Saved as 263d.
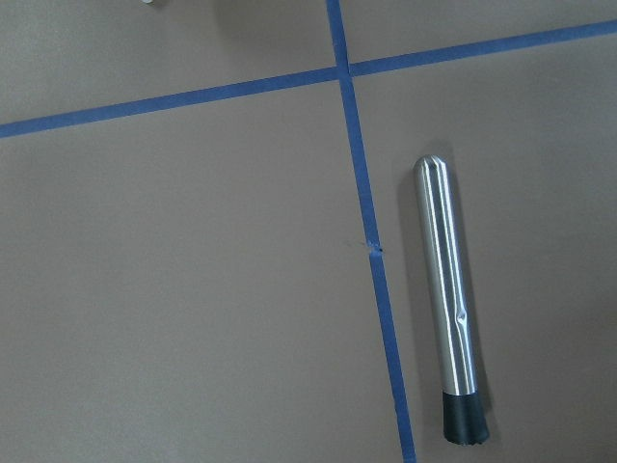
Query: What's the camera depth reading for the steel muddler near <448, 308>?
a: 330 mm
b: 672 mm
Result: a
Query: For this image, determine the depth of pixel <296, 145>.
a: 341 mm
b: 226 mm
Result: a
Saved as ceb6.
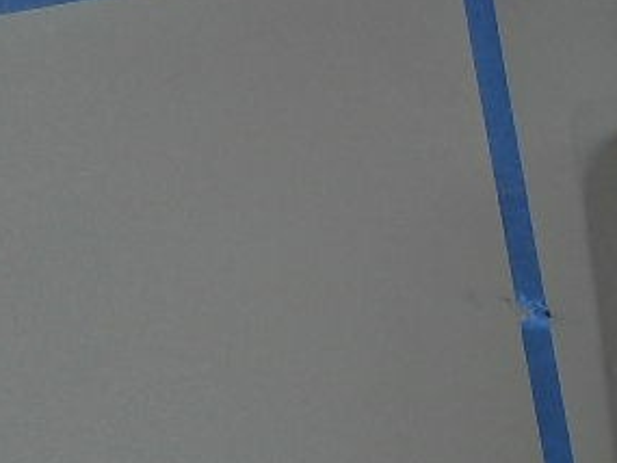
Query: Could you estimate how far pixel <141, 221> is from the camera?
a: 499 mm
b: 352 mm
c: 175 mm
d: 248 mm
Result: b
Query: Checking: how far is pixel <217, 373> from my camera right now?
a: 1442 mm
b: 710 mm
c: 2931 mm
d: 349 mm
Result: d
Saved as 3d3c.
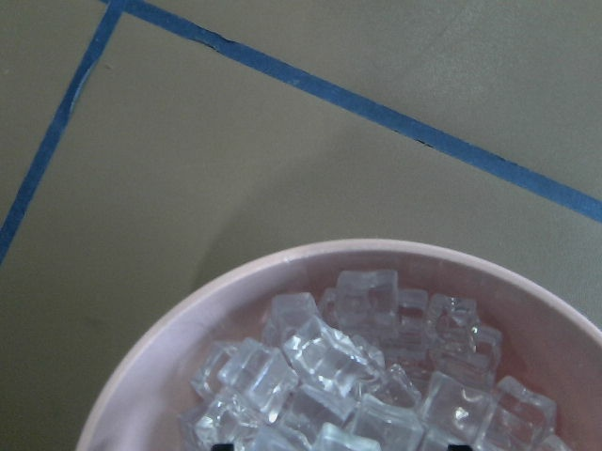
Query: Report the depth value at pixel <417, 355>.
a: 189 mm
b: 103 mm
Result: a
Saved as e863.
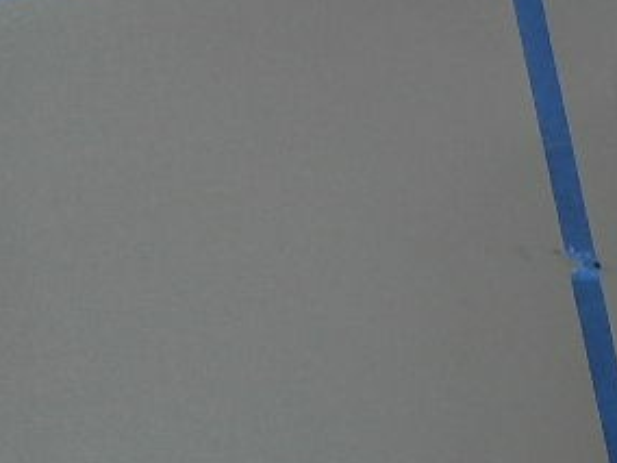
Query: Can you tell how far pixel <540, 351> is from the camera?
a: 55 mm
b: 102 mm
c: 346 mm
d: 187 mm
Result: c
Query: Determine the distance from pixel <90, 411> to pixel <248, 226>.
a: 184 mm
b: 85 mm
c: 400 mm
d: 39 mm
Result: b
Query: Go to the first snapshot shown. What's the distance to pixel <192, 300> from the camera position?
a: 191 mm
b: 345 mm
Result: b
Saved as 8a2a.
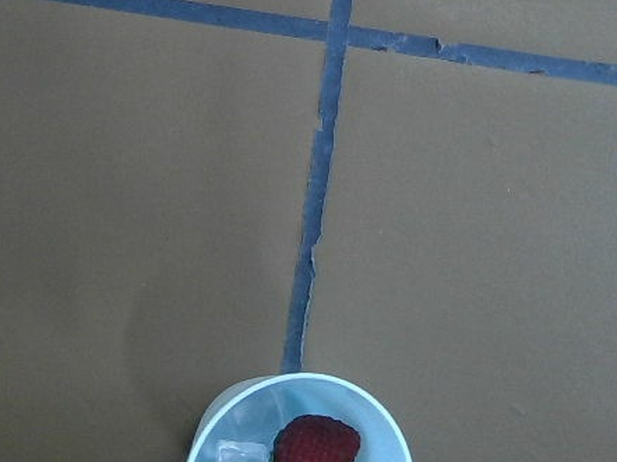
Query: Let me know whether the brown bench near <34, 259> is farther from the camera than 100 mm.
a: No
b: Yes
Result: b
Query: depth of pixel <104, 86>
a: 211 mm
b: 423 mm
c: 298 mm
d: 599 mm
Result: c
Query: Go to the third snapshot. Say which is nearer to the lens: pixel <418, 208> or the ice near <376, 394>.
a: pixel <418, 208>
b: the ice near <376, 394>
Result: b
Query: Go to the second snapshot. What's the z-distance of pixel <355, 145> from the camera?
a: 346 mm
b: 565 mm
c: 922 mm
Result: a
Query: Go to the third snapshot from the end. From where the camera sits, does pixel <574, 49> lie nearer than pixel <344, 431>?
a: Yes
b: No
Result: b
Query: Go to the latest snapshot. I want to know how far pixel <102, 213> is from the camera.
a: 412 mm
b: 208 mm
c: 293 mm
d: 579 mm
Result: c
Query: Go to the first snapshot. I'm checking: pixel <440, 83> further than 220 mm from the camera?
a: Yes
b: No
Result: a
